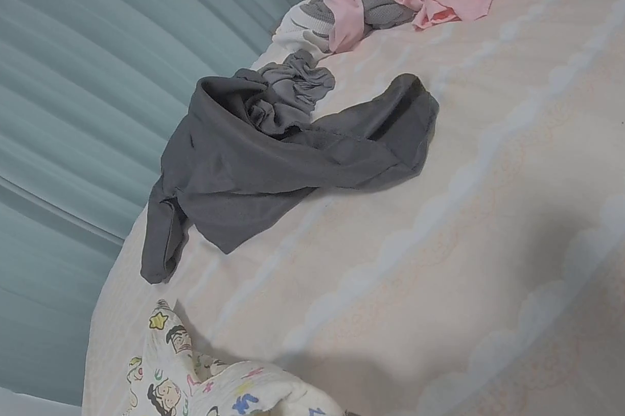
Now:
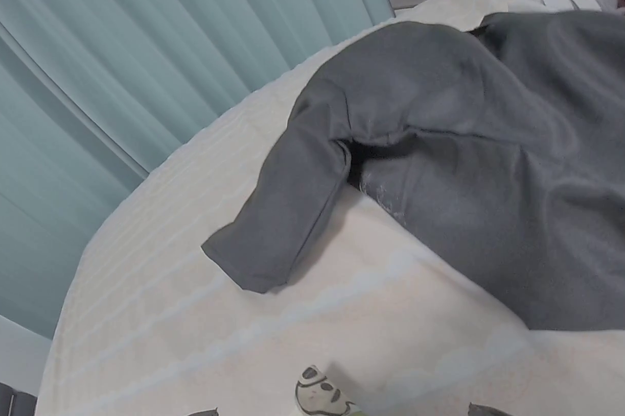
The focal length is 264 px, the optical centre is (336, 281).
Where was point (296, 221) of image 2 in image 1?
[162, 244]
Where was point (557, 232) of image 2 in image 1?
[190, 213]
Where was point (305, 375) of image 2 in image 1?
[158, 304]
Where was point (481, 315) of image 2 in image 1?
[210, 256]
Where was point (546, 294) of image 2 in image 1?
[212, 236]
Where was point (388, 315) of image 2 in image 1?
[190, 271]
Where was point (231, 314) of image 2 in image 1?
[154, 301]
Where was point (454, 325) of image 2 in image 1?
[203, 264]
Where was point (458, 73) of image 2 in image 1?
[182, 152]
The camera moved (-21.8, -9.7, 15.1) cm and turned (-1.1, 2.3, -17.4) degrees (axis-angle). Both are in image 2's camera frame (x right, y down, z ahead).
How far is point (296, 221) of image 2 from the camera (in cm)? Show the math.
Same point in image 1: (162, 244)
Lens distortion: too large to triangulate
Estimated depth ≈ 19.3 cm
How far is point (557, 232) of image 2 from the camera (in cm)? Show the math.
Same point in image 1: (190, 213)
Lens distortion: too large to triangulate
Estimated depth ≈ 8.6 cm
